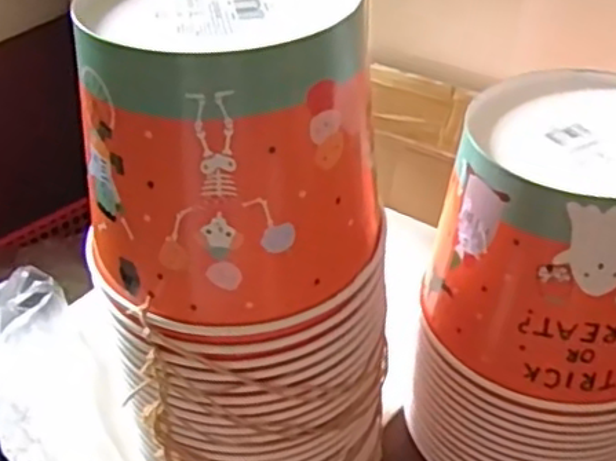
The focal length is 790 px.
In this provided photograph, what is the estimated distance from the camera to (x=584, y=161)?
16.56 inches

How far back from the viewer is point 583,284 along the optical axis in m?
0.412

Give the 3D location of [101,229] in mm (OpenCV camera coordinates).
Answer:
(-102, -1, 386)

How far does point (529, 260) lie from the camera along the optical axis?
41.9 centimetres

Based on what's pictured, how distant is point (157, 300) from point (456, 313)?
183 mm

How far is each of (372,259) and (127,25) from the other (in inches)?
6.77

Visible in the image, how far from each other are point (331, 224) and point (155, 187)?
0.276ft

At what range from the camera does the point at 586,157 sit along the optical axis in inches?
16.76

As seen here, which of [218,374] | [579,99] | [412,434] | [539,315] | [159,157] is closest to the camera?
[159,157]

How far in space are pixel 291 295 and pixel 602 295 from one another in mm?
162

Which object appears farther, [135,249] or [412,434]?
[412,434]

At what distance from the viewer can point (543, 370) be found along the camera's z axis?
0.446 meters

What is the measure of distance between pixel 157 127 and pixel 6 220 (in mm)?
1198

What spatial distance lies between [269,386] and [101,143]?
14.7 cm

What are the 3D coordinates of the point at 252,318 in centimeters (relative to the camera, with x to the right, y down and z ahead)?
(-2.6, 4.2, 37.6)

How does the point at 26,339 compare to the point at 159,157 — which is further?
the point at 26,339

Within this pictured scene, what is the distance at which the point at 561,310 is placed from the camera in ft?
1.395

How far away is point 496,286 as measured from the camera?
438 millimetres

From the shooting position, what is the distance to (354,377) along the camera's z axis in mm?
440

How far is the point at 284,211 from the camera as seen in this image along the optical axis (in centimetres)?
35.2

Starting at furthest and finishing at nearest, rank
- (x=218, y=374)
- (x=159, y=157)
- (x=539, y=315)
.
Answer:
(x=539, y=315), (x=218, y=374), (x=159, y=157)

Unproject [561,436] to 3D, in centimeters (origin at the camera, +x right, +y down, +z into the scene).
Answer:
(15.2, 12.5, 48.5)

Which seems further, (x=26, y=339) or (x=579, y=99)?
(x=26, y=339)
